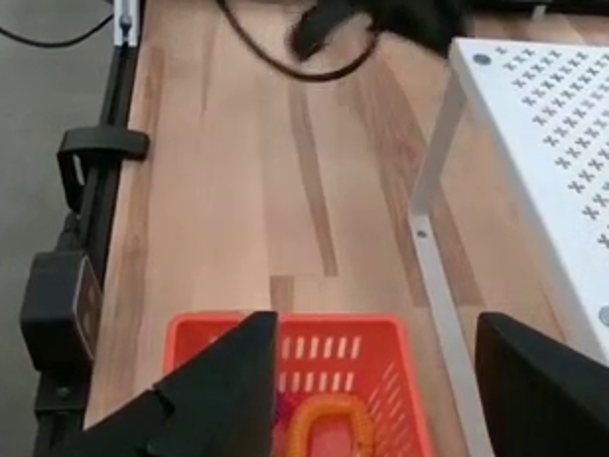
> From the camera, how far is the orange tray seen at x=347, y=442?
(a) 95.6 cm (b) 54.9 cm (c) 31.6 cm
c
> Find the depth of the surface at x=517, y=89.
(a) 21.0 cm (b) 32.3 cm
b
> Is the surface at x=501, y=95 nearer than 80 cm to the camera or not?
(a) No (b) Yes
b
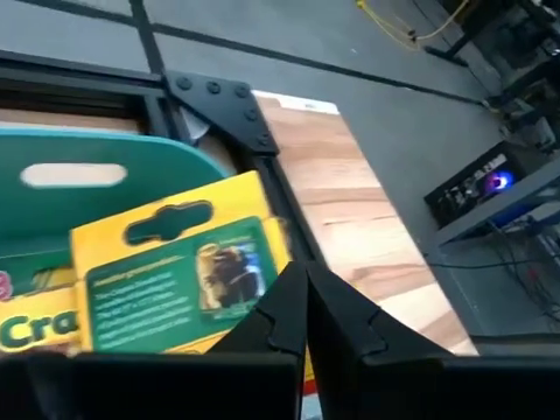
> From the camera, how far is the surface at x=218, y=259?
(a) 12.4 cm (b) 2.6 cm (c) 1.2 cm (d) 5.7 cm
a
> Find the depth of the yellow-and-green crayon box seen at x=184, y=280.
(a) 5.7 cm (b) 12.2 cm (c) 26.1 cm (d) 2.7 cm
b
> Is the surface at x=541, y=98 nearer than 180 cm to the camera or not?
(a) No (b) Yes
a
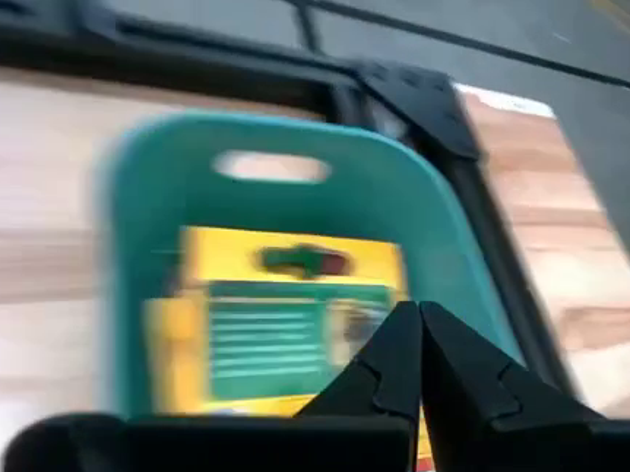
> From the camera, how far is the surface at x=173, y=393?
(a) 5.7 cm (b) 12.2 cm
b
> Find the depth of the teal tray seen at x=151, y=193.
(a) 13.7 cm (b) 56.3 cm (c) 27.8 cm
a
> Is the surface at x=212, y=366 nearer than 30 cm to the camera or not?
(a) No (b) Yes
b
